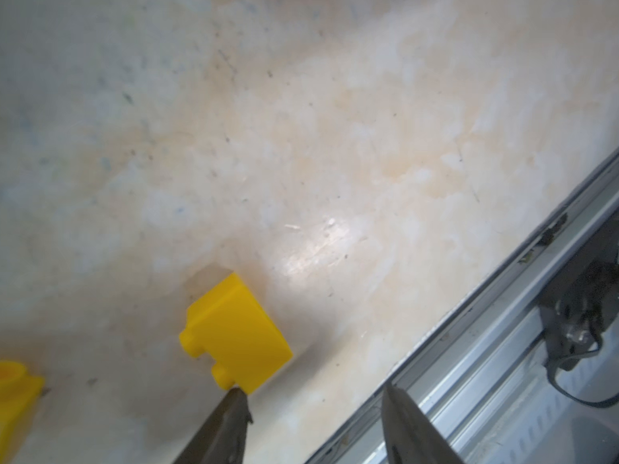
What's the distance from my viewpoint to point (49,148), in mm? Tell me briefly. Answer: From the viewpoint of this photo, point (49,148) is 68 millimetres away.
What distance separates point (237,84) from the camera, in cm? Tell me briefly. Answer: Measured from the camera, point (237,84) is 8 centimetres away.
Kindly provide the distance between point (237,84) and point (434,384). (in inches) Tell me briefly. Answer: The straight-line distance between point (237,84) and point (434,384) is 6 inches.
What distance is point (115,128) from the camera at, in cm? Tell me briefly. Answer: Point (115,128) lies at roughly 7 centimetres from the camera.
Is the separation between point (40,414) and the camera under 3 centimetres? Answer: no
